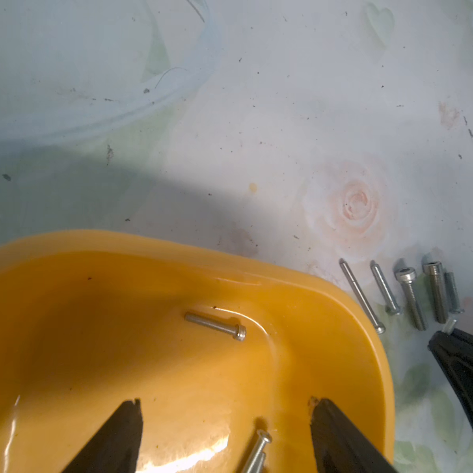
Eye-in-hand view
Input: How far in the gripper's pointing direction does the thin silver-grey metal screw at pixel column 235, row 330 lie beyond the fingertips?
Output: about 5.5 centimetres
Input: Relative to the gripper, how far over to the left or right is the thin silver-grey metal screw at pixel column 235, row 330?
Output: right by 0.6 centimetres
